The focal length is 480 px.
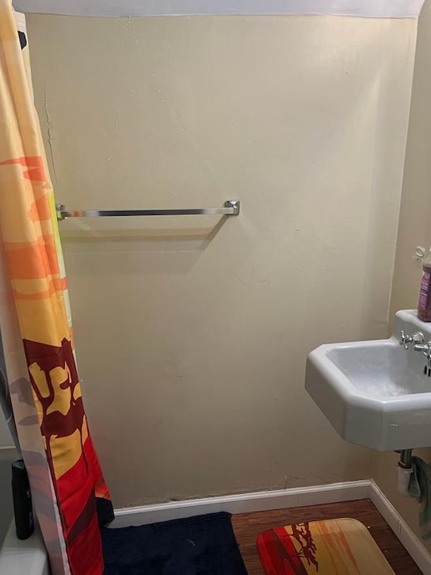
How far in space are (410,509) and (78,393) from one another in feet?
4.20

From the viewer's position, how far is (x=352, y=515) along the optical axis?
76.1 inches

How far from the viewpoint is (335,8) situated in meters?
1.55

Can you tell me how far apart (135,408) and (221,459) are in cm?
42

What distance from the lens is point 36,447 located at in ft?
4.08

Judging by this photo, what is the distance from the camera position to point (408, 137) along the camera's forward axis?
1.67 meters

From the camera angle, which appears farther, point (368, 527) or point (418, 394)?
point (368, 527)

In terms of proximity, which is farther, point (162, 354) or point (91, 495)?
point (162, 354)

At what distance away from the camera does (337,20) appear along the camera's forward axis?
61.7 inches

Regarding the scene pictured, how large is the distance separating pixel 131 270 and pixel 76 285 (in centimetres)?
20

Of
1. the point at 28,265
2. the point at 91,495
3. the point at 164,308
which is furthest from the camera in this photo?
the point at 164,308

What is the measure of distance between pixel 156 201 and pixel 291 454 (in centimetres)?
114

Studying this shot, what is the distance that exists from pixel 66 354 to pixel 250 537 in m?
1.09

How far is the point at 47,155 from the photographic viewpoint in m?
1.53

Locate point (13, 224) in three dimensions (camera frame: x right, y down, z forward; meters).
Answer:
(-0.49, -0.15, 1.15)

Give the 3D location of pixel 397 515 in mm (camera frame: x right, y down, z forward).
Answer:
(703, 880, 1827)

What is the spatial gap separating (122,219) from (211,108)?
0.46 m

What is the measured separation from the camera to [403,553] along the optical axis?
5.70ft

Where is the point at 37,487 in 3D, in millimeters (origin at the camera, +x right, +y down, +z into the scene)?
(-476, 534, 1251)

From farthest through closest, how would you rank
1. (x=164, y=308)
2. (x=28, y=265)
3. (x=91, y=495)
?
(x=164, y=308) → (x=91, y=495) → (x=28, y=265)

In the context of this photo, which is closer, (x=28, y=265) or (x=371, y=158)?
(x=28, y=265)

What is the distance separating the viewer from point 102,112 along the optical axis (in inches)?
59.8

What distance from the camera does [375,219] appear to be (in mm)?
1745
